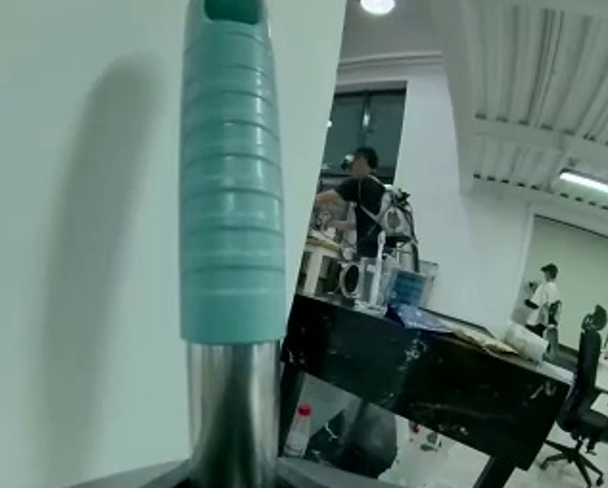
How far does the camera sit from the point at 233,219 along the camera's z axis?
77 mm

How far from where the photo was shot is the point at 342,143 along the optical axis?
617.6 cm

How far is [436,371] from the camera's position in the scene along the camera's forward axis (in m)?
0.430

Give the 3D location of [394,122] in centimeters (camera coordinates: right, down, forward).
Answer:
(178.6, -238.9, 583.1)

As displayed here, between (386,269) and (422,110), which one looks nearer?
(386,269)

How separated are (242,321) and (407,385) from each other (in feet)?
1.526

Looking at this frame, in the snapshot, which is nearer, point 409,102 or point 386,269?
point 386,269

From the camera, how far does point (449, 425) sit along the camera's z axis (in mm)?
401

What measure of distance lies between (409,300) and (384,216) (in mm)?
1368

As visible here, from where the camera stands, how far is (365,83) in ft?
19.357

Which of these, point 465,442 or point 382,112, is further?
point 382,112

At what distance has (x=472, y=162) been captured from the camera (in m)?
4.048

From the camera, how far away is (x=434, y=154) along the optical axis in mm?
5205

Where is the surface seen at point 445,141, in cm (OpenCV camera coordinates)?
(249.6, -184.2, 516.6)

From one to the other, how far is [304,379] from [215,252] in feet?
1.936

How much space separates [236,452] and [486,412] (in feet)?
1.566

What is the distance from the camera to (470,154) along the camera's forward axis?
370.1 centimetres
